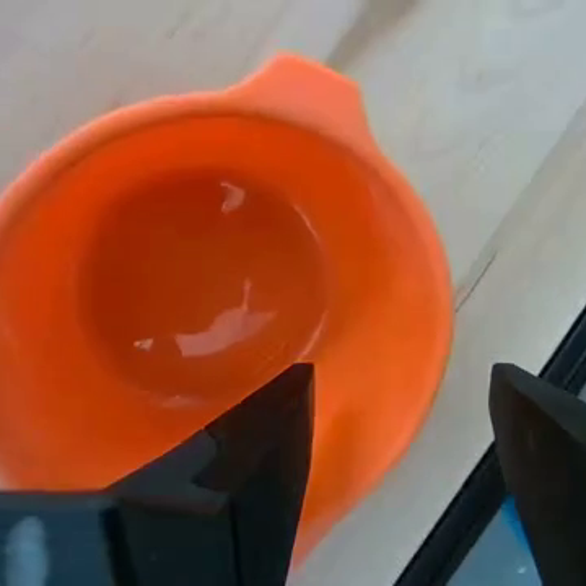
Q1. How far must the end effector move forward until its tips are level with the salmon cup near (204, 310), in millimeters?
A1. about 31 mm

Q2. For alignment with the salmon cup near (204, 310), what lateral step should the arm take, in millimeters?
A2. 51 mm to the left

